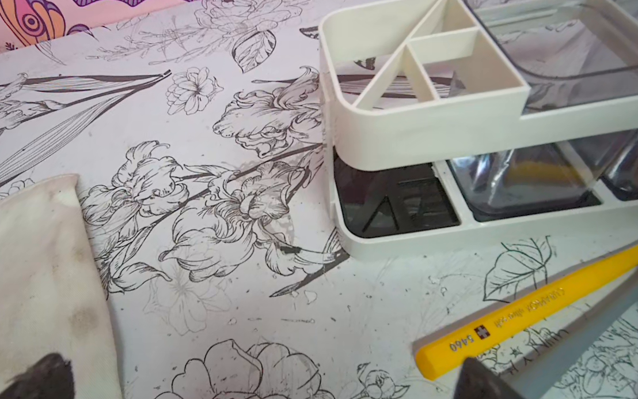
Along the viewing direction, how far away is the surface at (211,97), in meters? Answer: 0.341 meters
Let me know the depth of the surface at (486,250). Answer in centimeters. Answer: 25.2 centimeters
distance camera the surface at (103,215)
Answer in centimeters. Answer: 27.3 centimeters
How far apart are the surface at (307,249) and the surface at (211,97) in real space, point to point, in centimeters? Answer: 17.2 centimeters
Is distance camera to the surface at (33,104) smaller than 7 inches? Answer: nope
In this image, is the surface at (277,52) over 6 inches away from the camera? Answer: yep
